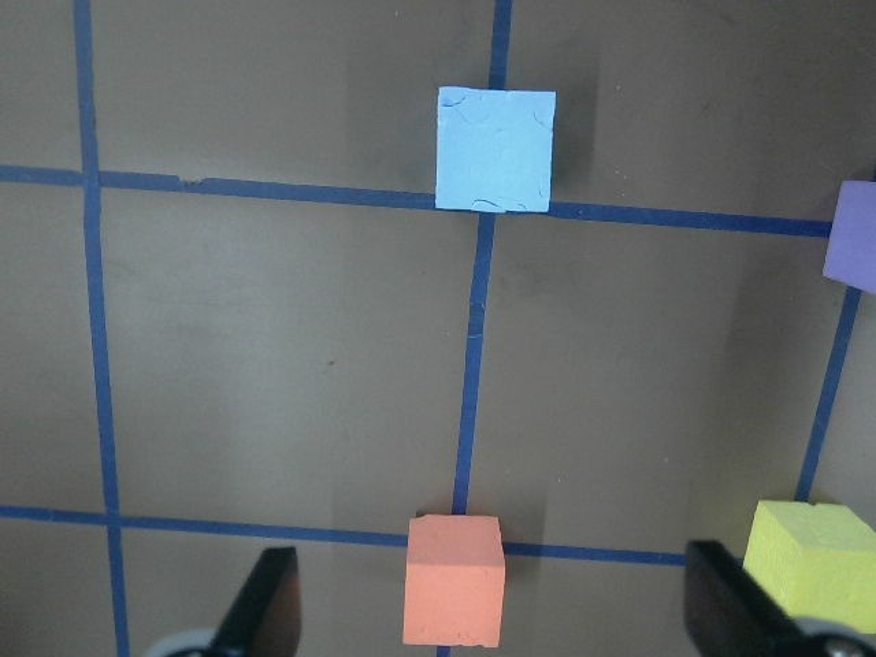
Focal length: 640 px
finger alignment to the resting block located at 455,582 (cm):
left by 0.4 / down by 12.3
fingers to the resting block located at 455,582 forward along the approach axis (cm):
21.9
